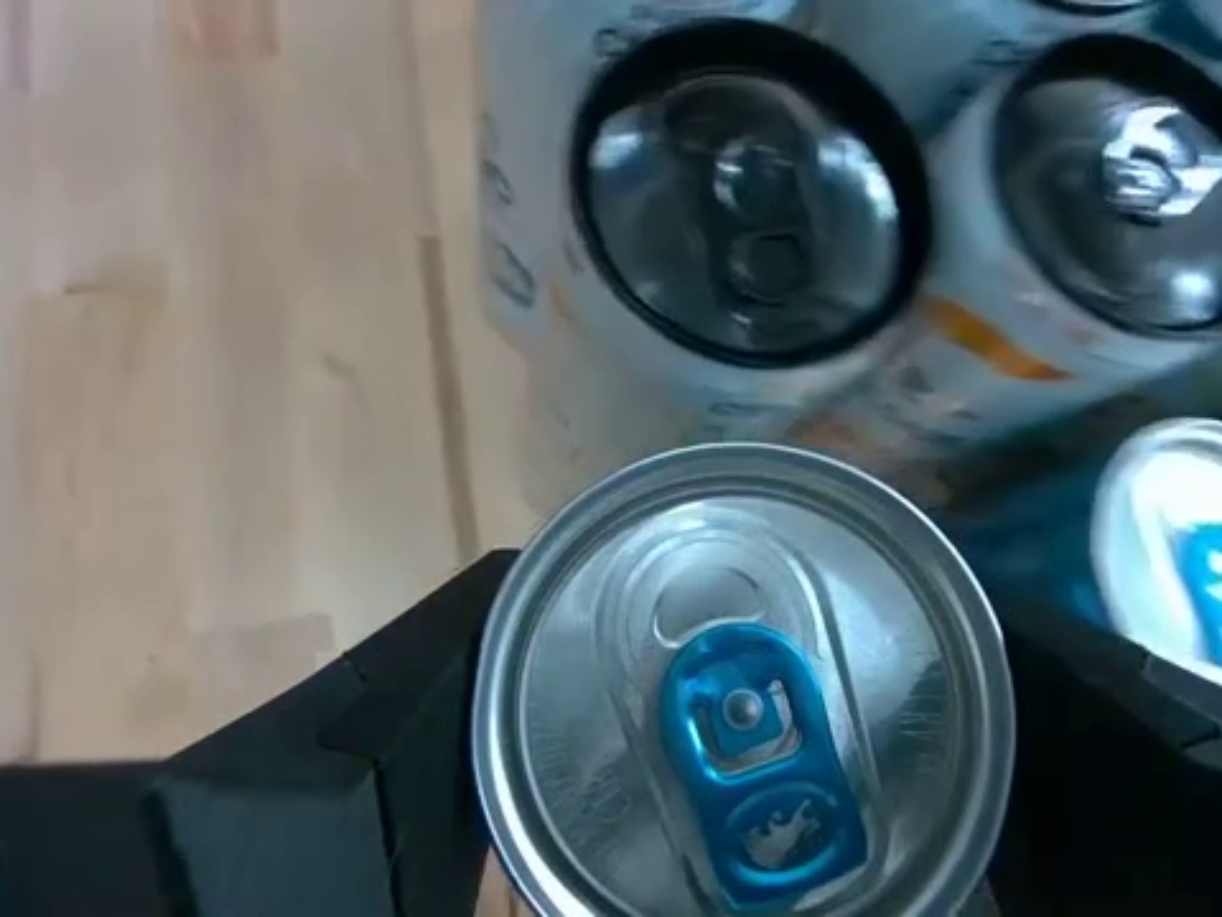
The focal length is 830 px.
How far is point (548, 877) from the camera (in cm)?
7.2
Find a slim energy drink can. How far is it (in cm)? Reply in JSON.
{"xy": [739, 263], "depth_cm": 11.3}
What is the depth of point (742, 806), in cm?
7.4
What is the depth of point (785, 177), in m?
0.118
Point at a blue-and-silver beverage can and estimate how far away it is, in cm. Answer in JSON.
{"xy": [744, 737], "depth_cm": 7.6}
